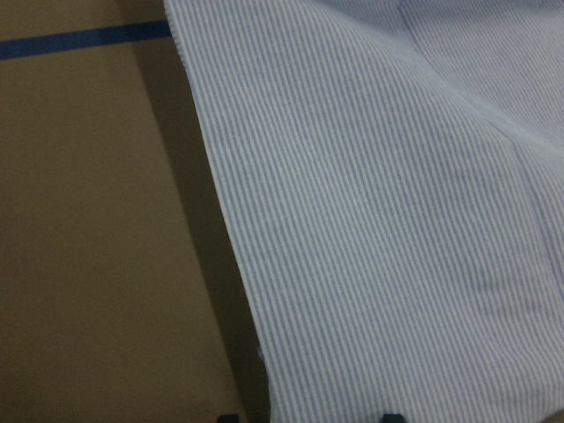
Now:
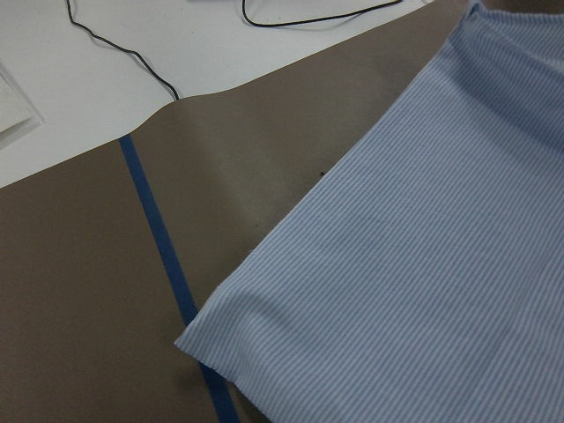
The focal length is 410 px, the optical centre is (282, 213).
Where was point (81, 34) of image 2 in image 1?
out of view
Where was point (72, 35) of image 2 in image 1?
out of view
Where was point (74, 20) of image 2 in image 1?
out of view
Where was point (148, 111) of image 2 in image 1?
out of view
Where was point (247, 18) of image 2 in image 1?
out of view
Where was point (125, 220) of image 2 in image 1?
out of view
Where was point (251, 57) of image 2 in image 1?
out of view
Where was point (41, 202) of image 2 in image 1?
out of view
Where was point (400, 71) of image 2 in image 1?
out of view
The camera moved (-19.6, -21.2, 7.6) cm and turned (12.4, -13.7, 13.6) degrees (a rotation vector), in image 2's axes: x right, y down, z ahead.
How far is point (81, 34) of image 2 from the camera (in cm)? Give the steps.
Same point in image 1: out of view, so can't triangulate
Depth ≈ 59.4 cm
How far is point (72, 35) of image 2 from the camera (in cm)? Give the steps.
Same point in image 1: out of view, so can't triangulate
Depth ≈ 59.7 cm
